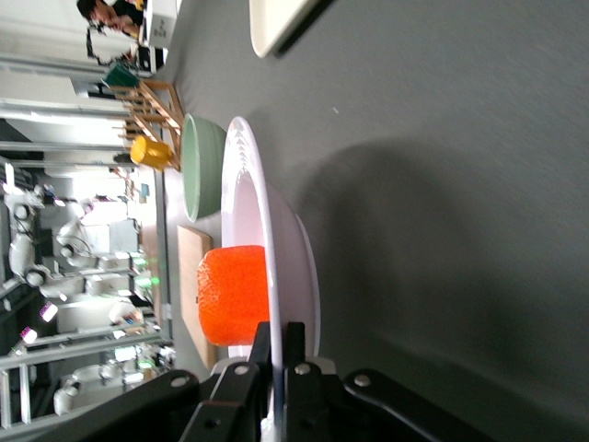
What's the distance from my viewpoint to the spot at x=149, y=157? A rough figure will do. Tell me briefly.
Answer:
Estimated at 0.85 metres.
What is the distance between the spot at x=317, y=58 and the spot at x=215, y=371, measured point to point? A rough figure will do. Tell me briefly.
Answer:
I get 0.22 metres.
Find the distance between the spot at x=544, y=305 and the spot at x=162, y=388. A rough figure will do. Tell me briefly.
Answer:
Around 0.13 metres.
In this image, which is closer: the spot at x=544, y=305 or the spot at x=317, y=58? Tell me briefly.
Answer:
The spot at x=544, y=305 is nearer the lens.
Depth reading at the spot at x=206, y=290? A rough figure will do. Tell me briefly.
Answer:
Approximately 0.21 metres.
What's the camera's distance to the spot at x=162, y=388? A rough figure will do. Tell me briefly.
Answer:
Somewhere near 0.11 metres.
Camera-to-spot at x=306, y=369 range? A rough figure will do. Tell me briefly.
Answer:
It's about 0.12 metres away.
